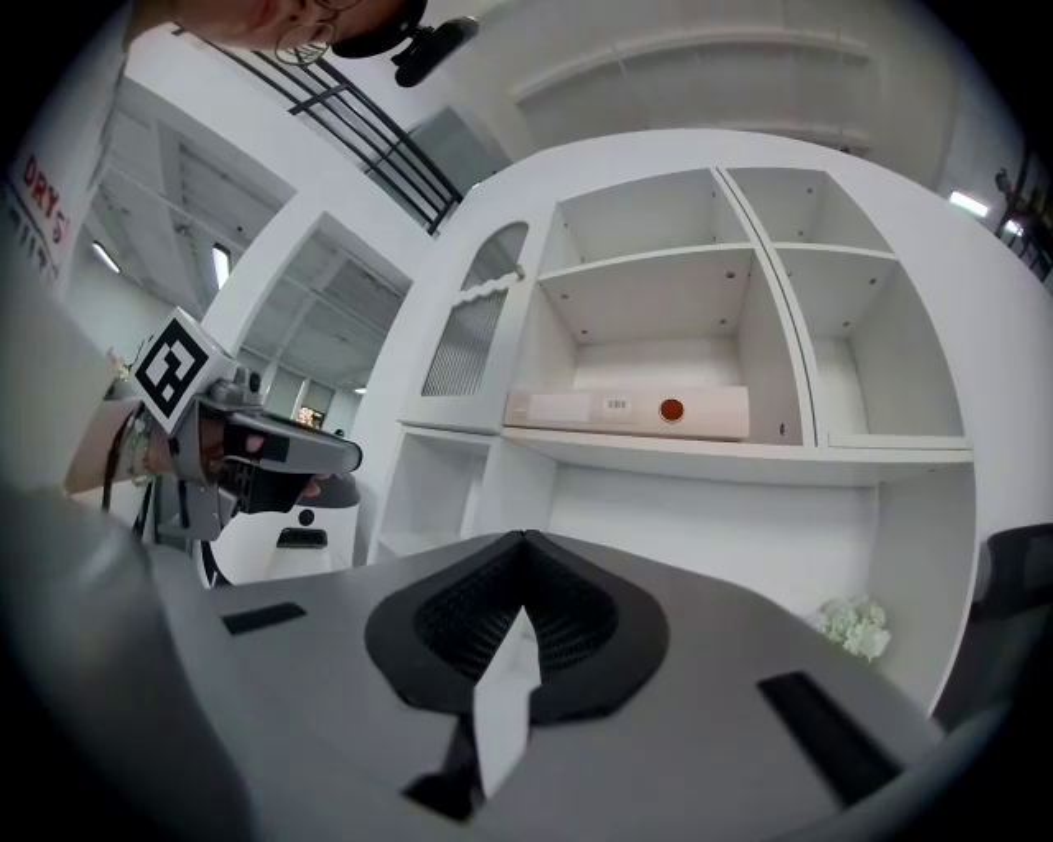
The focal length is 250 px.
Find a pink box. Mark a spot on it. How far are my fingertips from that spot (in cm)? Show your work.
Where the fingertips would meet: at (513, 535), depth ≈ 10.7 cm
Pink box: at (634, 408), depth ≈ 27.6 cm
Forward = object depth − fingertip depth = 27.6 − 10.7 = 16.9 cm
Right of the fingertips ≈ 13.0 cm
Down from the fingertips ≈ -6.4 cm
Distance = √(forward² + right² + down²) = √(16.9² + 13.0² + (-6.4)²) = 22.3 cm
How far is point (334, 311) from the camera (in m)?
2.014
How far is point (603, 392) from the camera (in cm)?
29.9
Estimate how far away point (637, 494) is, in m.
0.460
